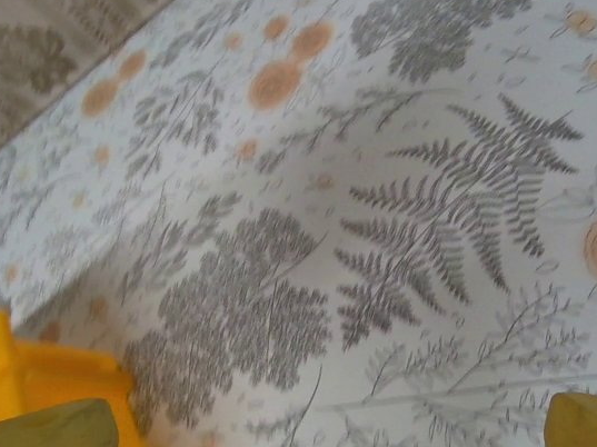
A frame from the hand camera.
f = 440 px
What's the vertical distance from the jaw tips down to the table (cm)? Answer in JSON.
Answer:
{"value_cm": 11.6}
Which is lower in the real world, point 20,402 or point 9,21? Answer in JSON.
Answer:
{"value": "point 9,21"}
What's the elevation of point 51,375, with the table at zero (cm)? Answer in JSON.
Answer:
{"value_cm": 6.0}
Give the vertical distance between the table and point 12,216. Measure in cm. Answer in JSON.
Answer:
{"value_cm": 0.0}
